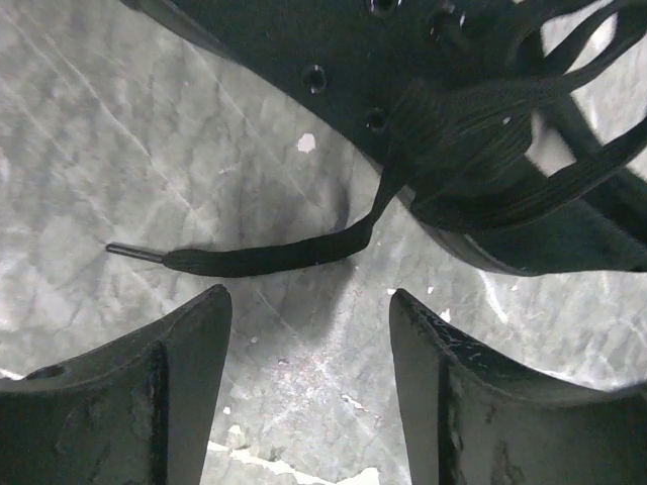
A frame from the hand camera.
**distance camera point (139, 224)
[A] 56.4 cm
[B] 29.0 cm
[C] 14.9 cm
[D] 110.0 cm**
[C] 14.9 cm

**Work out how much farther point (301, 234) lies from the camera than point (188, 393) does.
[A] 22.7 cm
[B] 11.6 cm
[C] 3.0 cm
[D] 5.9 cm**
[D] 5.9 cm

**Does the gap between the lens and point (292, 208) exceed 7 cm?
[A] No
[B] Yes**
[B] Yes

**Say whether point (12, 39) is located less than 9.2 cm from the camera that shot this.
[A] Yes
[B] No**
[B] No

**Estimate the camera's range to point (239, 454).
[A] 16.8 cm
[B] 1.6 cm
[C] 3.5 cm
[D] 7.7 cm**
[A] 16.8 cm

